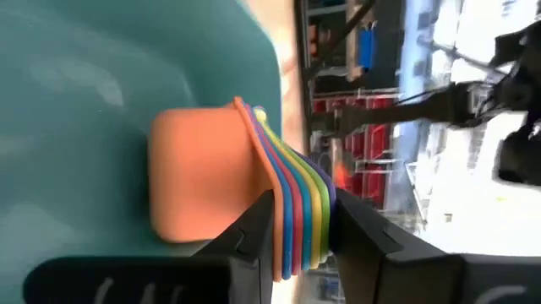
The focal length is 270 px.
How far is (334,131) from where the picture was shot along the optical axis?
776 mm

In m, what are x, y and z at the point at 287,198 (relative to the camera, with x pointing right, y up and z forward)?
(0.005, -0.015, 0.089)

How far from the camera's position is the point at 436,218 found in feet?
14.306

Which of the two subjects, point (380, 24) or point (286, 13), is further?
point (380, 24)

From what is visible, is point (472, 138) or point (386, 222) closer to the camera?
point (386, 222)

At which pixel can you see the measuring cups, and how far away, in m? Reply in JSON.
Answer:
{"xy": [211, 182], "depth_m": 0.121}

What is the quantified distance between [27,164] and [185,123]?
7.5cm

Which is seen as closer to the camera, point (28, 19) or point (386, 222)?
point (386, 222)

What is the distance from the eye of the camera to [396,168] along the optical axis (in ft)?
15.108

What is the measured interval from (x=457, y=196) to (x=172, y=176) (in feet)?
15.825

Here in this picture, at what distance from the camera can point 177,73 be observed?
0.211 metres

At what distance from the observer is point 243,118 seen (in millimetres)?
131

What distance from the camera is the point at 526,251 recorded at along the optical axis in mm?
3143

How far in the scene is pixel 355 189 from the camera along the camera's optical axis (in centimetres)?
478.5

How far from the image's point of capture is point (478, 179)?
3.666 metres

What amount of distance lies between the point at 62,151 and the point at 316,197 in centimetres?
13.3

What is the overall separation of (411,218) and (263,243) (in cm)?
538.7

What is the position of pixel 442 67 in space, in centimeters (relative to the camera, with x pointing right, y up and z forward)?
(248.2, 124.8, 392.6)
